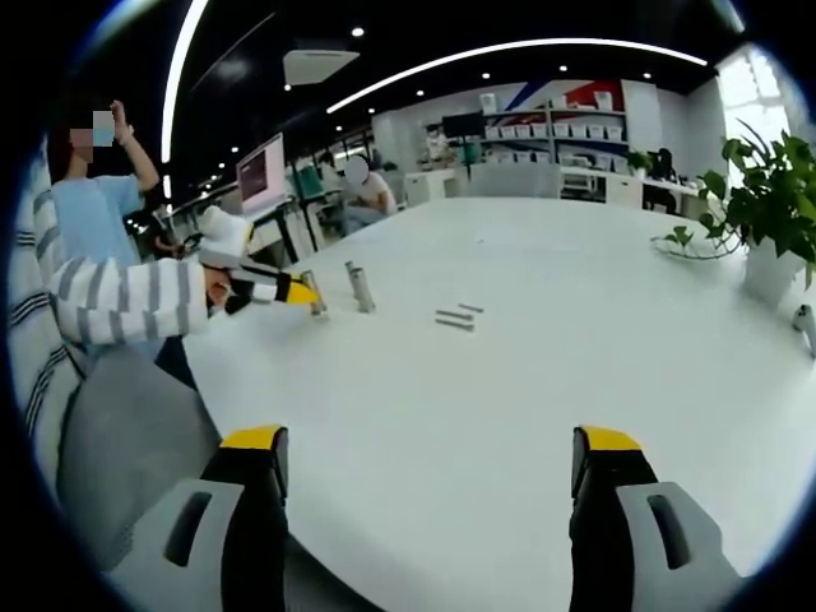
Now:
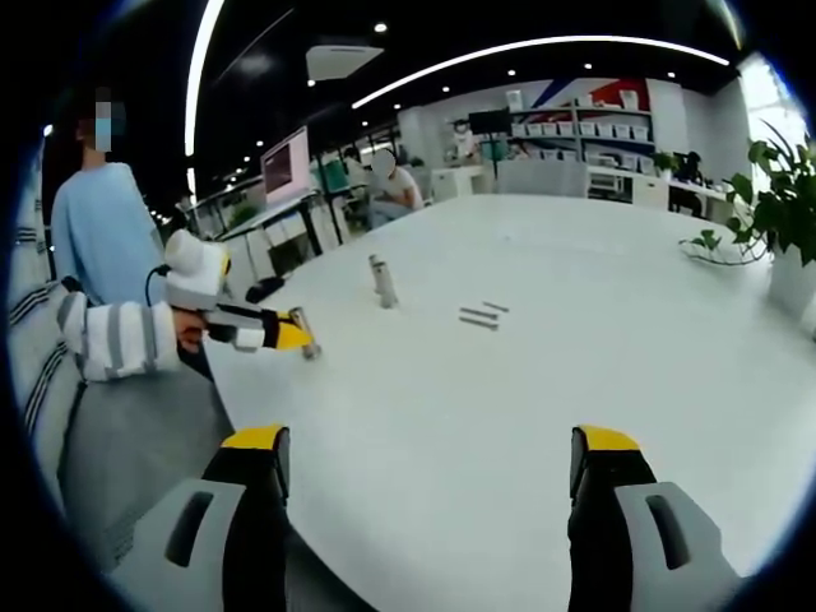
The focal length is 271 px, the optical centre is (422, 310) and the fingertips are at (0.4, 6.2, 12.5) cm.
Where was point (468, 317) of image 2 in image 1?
[444, 319]
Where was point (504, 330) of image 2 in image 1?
[480, 331]
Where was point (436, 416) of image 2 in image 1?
[419, 415]
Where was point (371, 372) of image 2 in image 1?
[353, 375]
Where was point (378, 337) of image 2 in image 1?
[357, 341]
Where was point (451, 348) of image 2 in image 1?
[430, 350]
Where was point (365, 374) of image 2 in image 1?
[347, 377]
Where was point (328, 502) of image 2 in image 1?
[319, 505]
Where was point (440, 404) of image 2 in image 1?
[422, 404]
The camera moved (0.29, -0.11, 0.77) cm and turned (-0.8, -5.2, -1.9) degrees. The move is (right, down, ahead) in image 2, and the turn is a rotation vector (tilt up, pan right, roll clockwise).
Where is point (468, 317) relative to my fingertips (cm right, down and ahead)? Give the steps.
In image 1: (444, 319)
Lens distortion: small
With the camera's turn undone = (444, 319) rotated by (0.8, 5.2, 1.9) degrees = (469, 316)
Shift in x = 469 − 468 = 1 px, too small to triangulate
Depth ≈ 33.1 cm
Right of the camera = (x − centre x) × depth ÷ focal length = (468 − 422) × 33.1 ÷ 271 = 5.6 cm
Down from the camera = (y − centre y) × depth ÷ focal length = (317 − 310) × 33.1 ÷ 271 = 0.9 cm
From the fingertips = (right, down, depth) − fingertips = (5.6, 0.9, 33.1) − (0.4, 6.2, 12.5) = (5.2, -5.3, 20.6) cm
Between the fingers? no
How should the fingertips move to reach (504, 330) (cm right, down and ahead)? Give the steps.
In image 1: (480, 331)
Lens distortion: small
With the camera's turn undone = (480, 331) rotated by (0.8, 5.2, 1.9) degrees = (506, 330)
Shift in x = 506 − 504 = 2 px, too small to triangulate
Depth ≈ 29.3 cm
Right of the camera ≈ 9.2 cm
Down from the camera ≈ 2.3 cm
From the fingertips = (right, down, depth) − fingertips = (9.2, 2.3, 29.3) − (0.4, 6.2, 12.5) = (8.8, -3.9, 16.8) cm
Between the fingers? no
